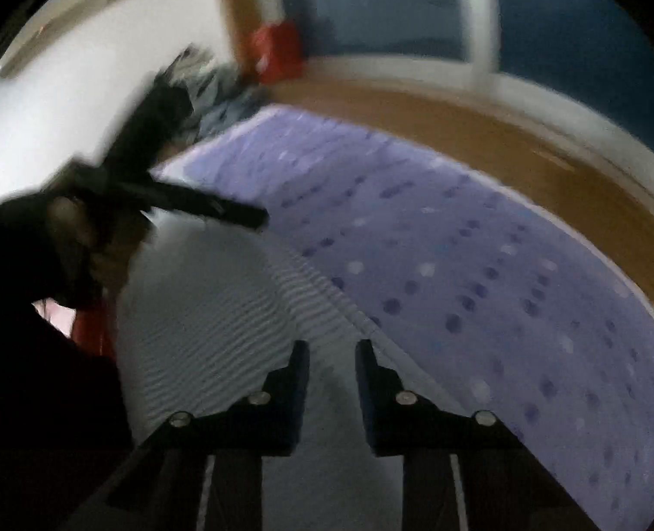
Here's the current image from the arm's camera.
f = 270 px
Point (225, 178) and point (351, 504) differ in depth, and the closer of them is point (351, 504).
The depth of point (330, 480) is 0.108 metres.
The distance between the lens and point (187, 425) is 0.061 metres.
The photo places point (236, 112) at a depth of 0.603 metres.
Depth comparison of point (270, 501) and point (336, 340): the farther is point (336, 340).
The 3D distance between point (330, 480) and point (336, 340) comes to 0.088 metres.
